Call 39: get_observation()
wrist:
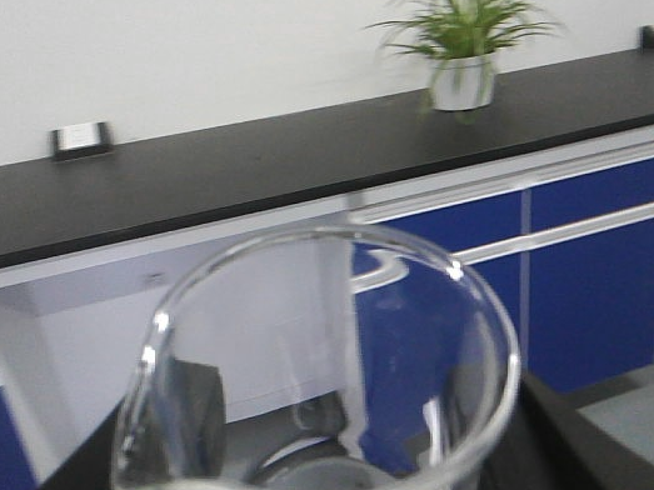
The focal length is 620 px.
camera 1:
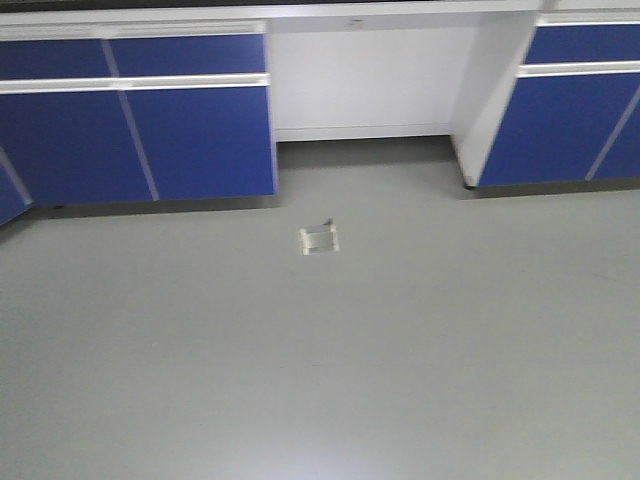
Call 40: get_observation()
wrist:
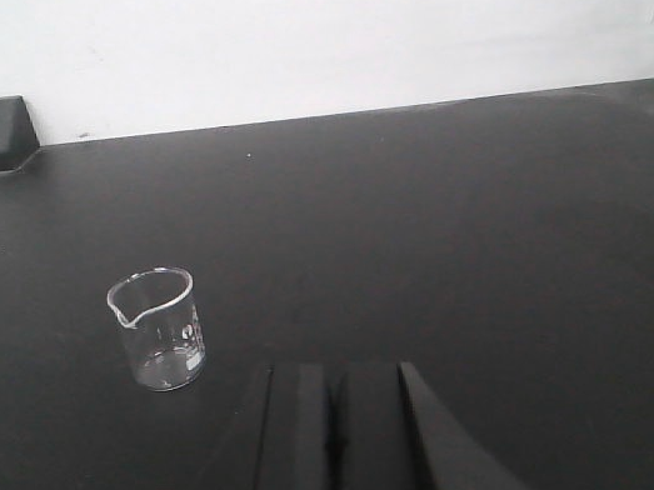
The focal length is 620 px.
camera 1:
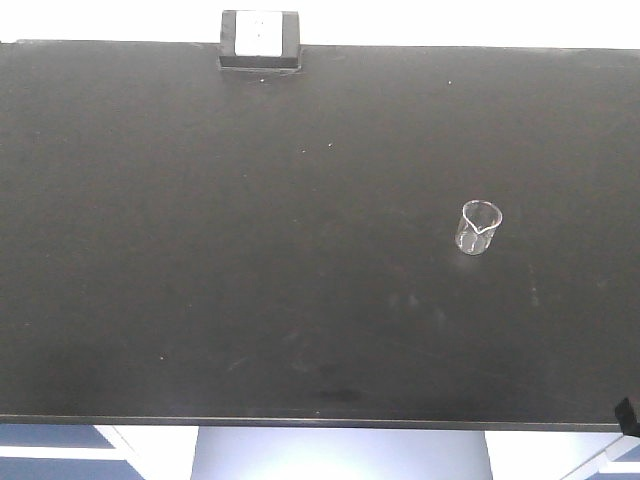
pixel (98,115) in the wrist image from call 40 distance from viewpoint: 3 ft.
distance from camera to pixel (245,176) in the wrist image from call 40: 2 ft.
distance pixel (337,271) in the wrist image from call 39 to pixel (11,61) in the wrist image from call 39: 6 ft.
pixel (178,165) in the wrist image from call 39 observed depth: 5 ft.
